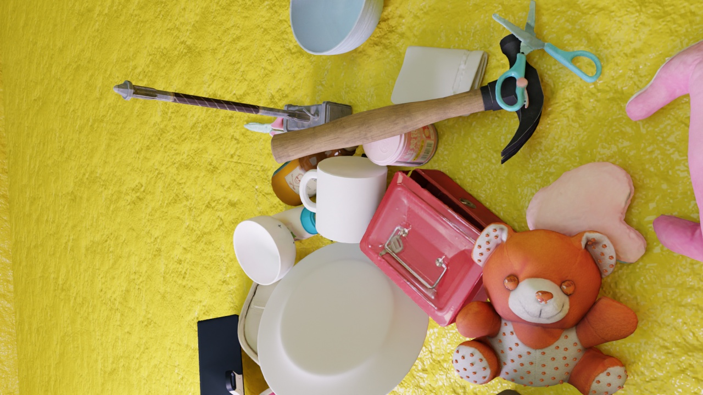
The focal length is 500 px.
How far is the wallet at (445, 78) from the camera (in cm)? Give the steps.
Edges: (397, 76), (482, 81)
Real size across the line of sight ≈ 10.5 cm
Apparent size = sqrt((482 - 397)^2 + (81 - 76)^2) = 85 px
Distance = focal length * real size / apparent size = 500 * 10.5 / 85 = 61.8 cm
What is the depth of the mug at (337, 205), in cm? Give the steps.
Edges: (299, 193), (384, 193)
Real size across the line of sight ≈ 11.5 cm
Apparent size = 384 - 299 = 85 px
Distance = focal length * real size / apparent size = 500 * 11.5 / 85 = 67.6 cm
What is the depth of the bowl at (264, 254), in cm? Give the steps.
Edges: (264, 215), (264, 285)
Real size across the line of sight ≈ 10.5 cm
Apparent size = 285 - 215 = 70 px
Distance = focal length * real size / apparent size = 500 * 10.5 / 70 = 75.0 cm
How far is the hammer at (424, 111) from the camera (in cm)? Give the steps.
Edges: (273, 156), (519, 50)
Real size across the line of sight ≈ 30.3 cm
Apparent size = sqrt((519 - 273)^2 + (156 - 50)^2) = 268 px
Distance = focal length * real size / apparent size = 500 * 30.3 / 268 = 56.5 cm
